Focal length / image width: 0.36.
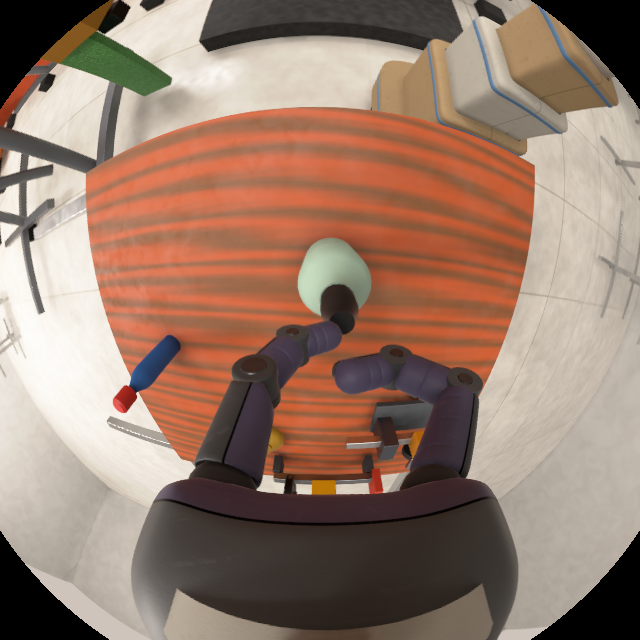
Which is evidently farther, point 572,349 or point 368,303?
point 572,349

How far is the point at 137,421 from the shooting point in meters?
1.644

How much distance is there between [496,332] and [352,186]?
348mm

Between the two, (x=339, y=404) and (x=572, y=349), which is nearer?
(x=339, y=404)

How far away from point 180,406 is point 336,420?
338 millimetres

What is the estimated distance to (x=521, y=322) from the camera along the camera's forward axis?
1.145 metres

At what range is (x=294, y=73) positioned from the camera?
1.980 ft

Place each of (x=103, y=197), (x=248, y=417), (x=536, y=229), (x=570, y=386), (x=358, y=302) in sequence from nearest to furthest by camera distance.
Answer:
1. (x=248, y=417)
2. (x=358, y=302)
3. (x=103, y=197)
4. (x=536, y=229)
5. (x=570, y=386)

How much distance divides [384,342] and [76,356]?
2.678m

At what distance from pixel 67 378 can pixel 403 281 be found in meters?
3.448

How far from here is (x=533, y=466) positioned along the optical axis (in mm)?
2631

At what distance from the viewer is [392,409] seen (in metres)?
0.383

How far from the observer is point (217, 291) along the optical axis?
0.305 meters

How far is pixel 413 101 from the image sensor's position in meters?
0.468

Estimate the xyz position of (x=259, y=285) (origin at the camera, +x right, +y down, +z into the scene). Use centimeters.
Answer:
(-8.2, -4.7, 30.2)

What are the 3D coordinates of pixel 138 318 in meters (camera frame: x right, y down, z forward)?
(-0.325, -0.003, 0.324)

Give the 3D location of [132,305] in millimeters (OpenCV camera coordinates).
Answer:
(-331, -26, 313)

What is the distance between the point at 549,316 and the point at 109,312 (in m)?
2.285

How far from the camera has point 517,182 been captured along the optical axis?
21.9 cm

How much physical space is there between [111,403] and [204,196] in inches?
102.02

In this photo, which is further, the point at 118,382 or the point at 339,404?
the point at 118,382

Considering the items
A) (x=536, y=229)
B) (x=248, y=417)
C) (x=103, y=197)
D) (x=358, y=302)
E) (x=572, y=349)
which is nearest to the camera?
(x=248, y=417)

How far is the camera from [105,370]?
1364 mm
